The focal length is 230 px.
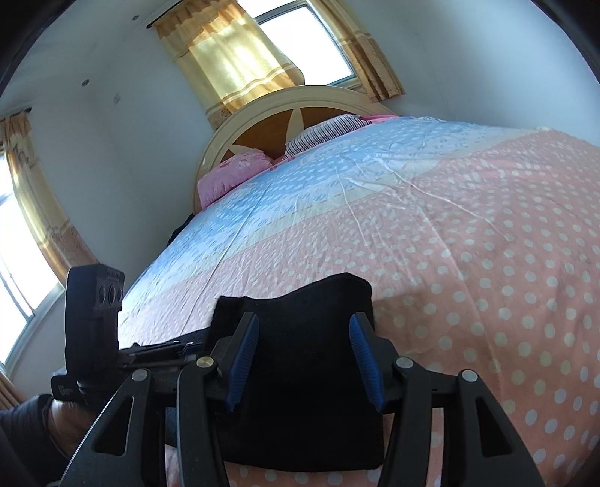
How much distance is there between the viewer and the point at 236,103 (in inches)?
60.10

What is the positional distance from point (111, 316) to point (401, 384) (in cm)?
21.9

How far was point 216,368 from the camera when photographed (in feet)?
0.24

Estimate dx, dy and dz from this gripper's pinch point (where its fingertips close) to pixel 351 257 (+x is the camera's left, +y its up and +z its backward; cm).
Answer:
(-5.3, 3.6, -12.2)

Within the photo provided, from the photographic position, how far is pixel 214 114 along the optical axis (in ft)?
5.11

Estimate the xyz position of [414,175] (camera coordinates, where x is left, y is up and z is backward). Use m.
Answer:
(-0.196, 0.144, -0.354)

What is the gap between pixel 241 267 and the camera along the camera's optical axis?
403mm

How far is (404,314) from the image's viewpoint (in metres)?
0.15

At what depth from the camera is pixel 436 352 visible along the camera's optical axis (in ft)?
0.39

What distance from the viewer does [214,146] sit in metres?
1.70

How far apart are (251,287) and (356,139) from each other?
0.90 meters

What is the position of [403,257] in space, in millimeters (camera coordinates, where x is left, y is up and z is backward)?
(-96, 0, -205)

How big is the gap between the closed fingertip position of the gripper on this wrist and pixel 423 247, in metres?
0.14

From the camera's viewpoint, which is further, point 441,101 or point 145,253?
point 145,253

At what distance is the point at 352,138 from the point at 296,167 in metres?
0.34

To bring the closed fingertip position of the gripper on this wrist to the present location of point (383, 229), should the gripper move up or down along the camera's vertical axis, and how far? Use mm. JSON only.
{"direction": "up", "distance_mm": 71}

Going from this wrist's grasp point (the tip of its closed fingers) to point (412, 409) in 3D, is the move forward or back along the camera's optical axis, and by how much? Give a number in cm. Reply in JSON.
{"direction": "back", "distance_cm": 7.9}

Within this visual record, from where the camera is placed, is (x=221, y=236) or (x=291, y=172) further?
(x=291, y=172)

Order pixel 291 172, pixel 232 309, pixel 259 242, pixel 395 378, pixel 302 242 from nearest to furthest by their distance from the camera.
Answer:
pixel 395 378
pixel 232 309
pixel 302 242
pixel 259 242
pixel 291 172

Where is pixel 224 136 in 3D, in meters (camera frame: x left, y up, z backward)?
(0.651, 1.005, -1.649)

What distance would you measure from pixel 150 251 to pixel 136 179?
2.706 ft

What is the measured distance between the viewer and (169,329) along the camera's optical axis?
363 mm

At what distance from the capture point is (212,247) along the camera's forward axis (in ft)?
2.01

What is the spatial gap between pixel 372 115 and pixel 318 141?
0.56 meters

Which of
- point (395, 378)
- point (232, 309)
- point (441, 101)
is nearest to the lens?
point (395, 378)

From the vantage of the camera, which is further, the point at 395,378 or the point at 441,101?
the point at 441,101

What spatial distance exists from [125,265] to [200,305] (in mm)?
1796
